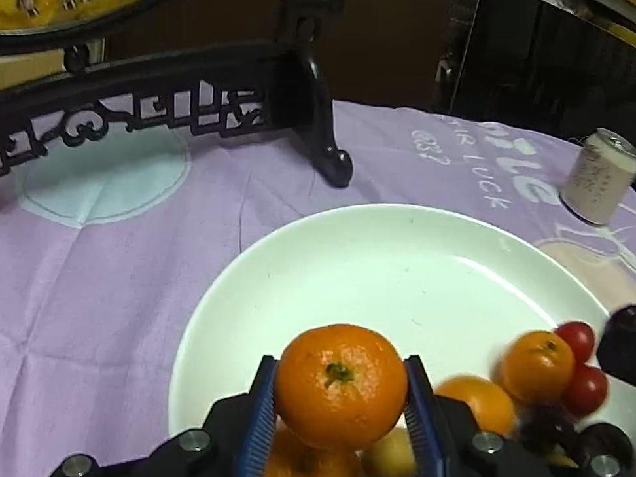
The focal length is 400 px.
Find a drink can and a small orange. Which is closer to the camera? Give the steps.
Drink can: at (602, 173), depth ≈ 33.0 cm
Small orange: at (340, 389), depth ≈ 9.8 cm
Compare the depths: 9.8 < 33.0
Closer to the camera: small orange
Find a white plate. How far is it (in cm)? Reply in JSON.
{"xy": [449, 286], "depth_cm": 24.7}
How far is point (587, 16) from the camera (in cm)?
93.2
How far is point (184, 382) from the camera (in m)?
0.15
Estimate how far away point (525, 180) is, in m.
0.40
